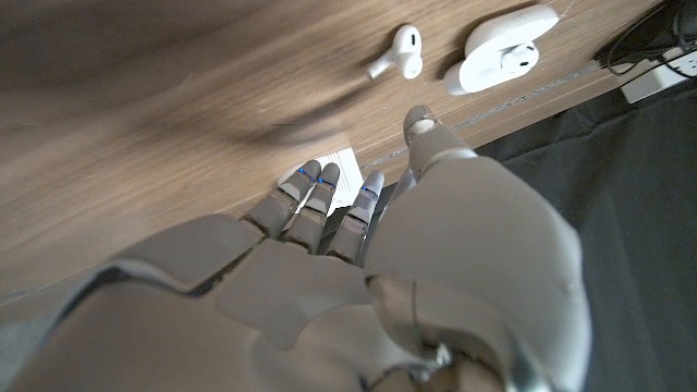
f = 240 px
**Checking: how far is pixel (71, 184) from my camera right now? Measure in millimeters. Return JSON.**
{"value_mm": 140}

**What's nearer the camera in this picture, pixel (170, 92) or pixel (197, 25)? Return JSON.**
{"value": "pixel (197, 25)"}

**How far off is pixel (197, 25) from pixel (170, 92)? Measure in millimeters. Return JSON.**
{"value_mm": 36}

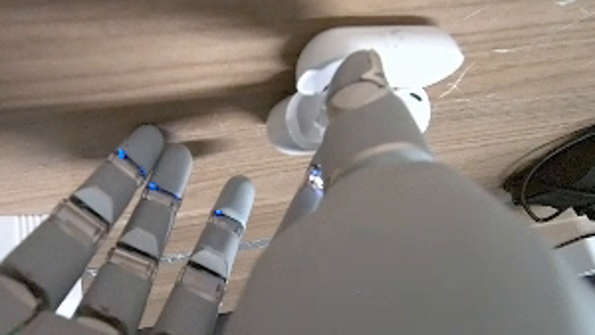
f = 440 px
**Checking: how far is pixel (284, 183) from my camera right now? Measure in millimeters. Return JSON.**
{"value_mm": 261}

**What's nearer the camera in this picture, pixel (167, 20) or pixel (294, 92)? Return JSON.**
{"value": "pixel (167, 20)"}

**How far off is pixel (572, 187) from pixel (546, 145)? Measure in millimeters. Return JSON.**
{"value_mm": 31}

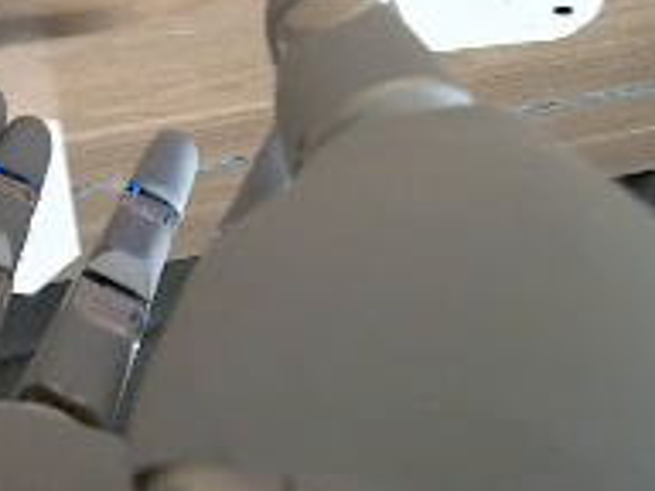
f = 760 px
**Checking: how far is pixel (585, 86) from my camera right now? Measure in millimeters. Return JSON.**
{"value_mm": 421}

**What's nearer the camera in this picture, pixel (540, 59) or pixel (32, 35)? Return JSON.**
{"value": "pixel (32, 35)"}

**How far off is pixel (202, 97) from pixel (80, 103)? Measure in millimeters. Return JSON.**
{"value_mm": 48}

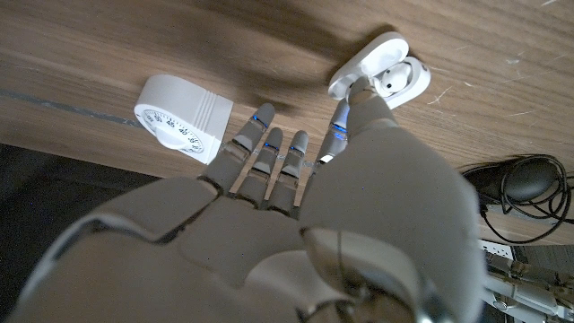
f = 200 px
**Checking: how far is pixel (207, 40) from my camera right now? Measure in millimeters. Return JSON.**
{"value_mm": 153}

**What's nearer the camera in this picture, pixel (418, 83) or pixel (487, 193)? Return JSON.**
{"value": "pixel (418, 83)"}

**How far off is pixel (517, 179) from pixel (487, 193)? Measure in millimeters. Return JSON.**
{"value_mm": 30}

